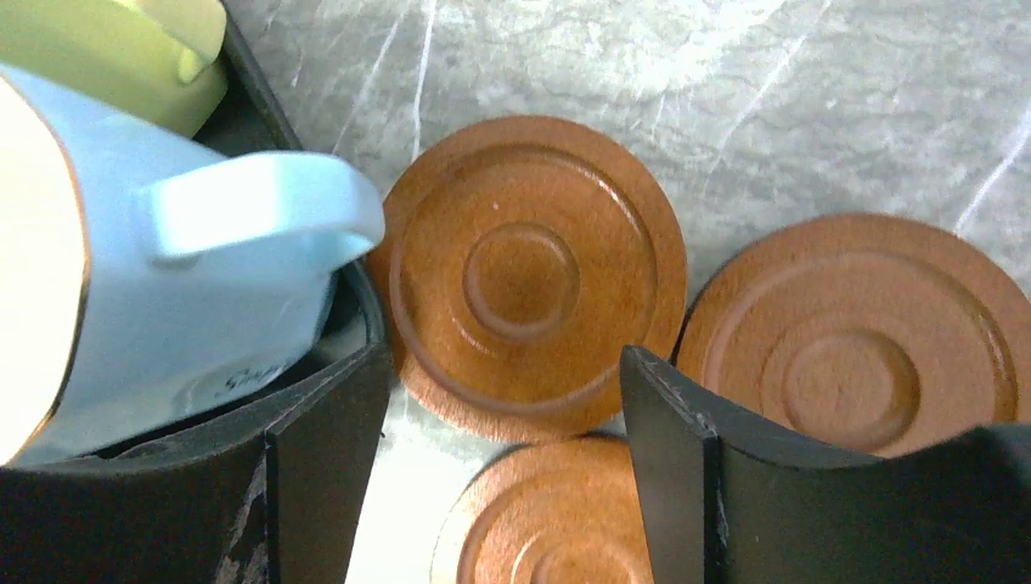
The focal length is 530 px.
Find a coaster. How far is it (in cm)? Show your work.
Location: (528, 264)
Edges: (488, 122), (578, 434)
Apparent size = √((578 - 488)² + (434 - 122)²) = 325 px
True size ≈ 10.9 cm
Depth = focal length · true size / apparent size = 530 · 10.9 / 325 = 17.8 cm
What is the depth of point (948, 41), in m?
0.17
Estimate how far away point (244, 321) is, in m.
0.13
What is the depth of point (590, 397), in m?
0.17
